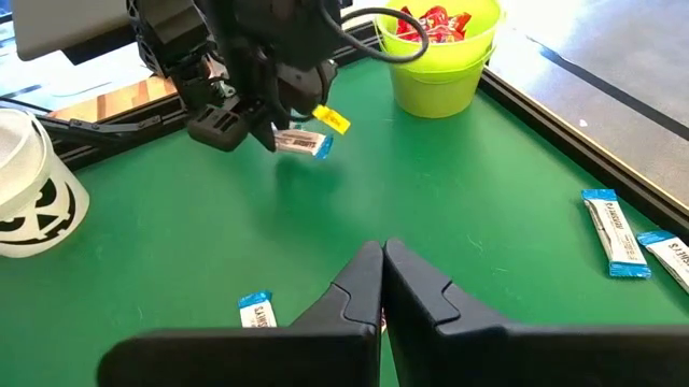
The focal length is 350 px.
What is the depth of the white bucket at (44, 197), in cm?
40.5
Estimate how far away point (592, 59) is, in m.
1.899
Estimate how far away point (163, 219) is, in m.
0.417
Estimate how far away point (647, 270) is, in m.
0.311
